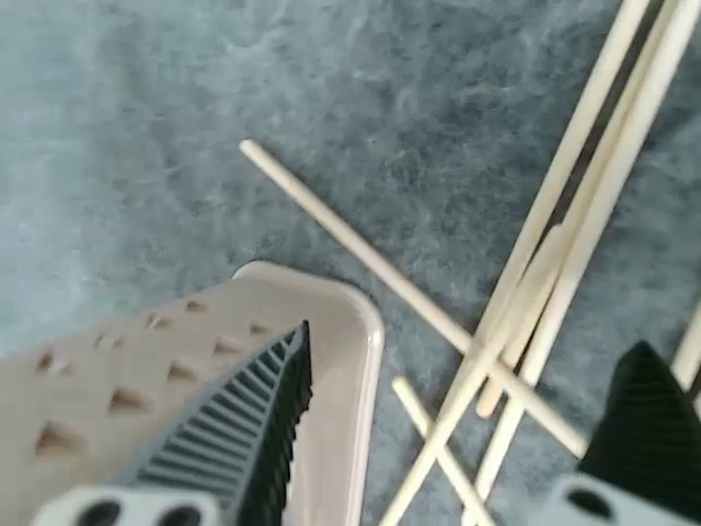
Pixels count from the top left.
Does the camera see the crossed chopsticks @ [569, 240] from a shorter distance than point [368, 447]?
yep
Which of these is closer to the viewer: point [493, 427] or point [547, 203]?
point [547, 203]
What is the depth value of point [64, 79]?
241 mm
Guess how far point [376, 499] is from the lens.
212 mm
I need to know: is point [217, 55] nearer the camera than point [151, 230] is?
yep
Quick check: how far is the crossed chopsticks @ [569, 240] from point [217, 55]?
150 mm
